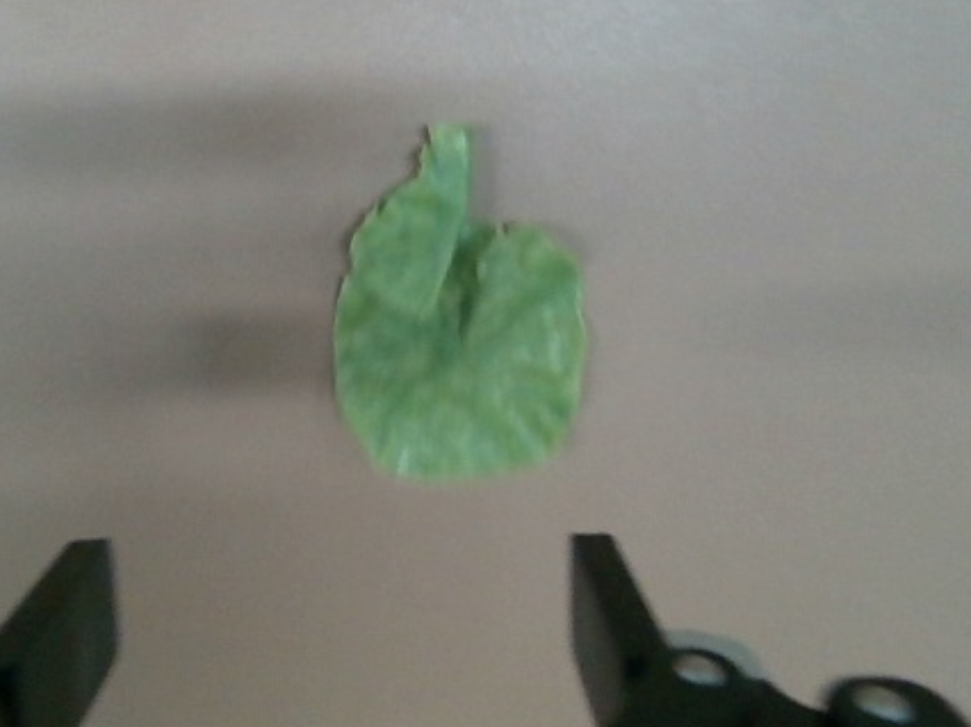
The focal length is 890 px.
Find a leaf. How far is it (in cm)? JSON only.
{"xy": [459, 311], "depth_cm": 35.8}
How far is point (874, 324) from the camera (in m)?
0.355
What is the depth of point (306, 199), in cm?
35.3
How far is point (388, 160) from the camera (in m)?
0.348
